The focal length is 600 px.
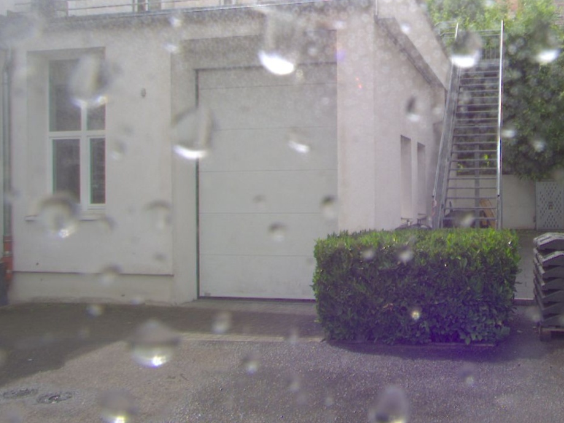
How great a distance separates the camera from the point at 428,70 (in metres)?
11.1

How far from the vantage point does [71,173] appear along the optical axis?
10.6 metres

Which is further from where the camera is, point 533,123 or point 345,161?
point 533,123

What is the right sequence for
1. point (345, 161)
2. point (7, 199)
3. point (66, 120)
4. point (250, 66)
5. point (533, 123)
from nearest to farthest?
point (345, 161) < point (250, 66) < point (7, 199) < point (66, 120) < point (533, 123)

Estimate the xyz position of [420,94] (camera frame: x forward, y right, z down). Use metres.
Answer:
(11.32, 2.67, -2.17)

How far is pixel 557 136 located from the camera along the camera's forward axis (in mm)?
16831

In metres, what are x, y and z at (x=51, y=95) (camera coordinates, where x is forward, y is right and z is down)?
(10.16, -3.52, -1.76)

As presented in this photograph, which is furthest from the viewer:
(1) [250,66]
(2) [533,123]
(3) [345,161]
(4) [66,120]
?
(2) [533,123]

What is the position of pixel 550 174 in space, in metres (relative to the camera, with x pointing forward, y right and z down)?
(16.66, 7.85, -1.03)

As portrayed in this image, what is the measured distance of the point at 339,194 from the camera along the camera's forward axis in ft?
27.2

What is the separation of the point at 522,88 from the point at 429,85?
6.36 meters

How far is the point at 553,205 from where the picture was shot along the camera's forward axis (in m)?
16.7

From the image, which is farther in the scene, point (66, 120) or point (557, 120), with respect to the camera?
point (557, 120)

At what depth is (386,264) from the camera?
572 cm

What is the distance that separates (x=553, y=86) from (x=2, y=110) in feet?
45.7

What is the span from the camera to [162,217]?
355 inches

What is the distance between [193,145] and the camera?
947cm

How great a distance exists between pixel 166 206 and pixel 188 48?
2316mm

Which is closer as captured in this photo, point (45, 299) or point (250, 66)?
point (250, 66)

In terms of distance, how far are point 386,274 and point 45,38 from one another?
6656 millimetres

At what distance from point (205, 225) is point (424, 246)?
4616mm

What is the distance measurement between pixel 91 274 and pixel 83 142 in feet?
6.43

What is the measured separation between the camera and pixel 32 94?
987cm
